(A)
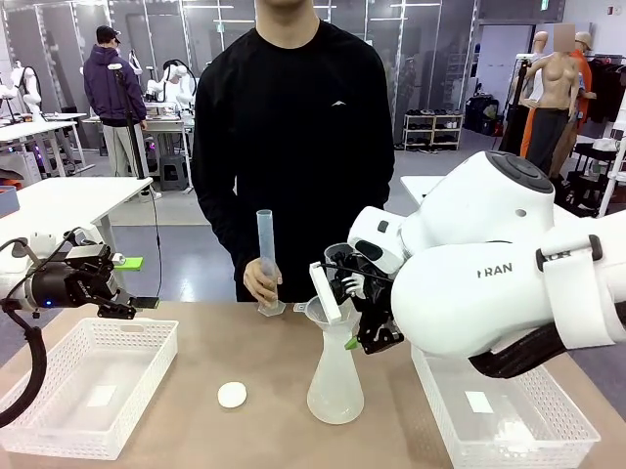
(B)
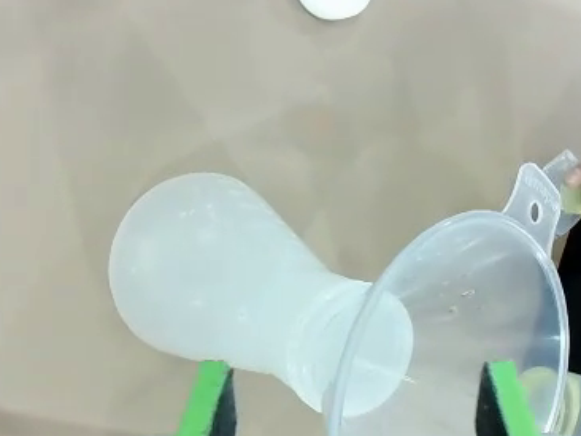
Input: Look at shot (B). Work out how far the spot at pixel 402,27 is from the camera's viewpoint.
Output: ~38.5 centimetres
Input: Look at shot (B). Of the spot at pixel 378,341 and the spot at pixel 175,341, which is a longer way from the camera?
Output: the spot at pixel 175,341
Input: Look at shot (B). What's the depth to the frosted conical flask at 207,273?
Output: ~33.0 centimetres
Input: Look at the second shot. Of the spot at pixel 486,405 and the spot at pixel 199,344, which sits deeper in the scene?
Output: the spot at pixel 199,344
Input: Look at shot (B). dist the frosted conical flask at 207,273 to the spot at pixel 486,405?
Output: ~22.1 centimetres
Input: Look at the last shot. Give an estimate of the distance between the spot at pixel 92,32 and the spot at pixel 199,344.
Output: ~18.6 centimetres
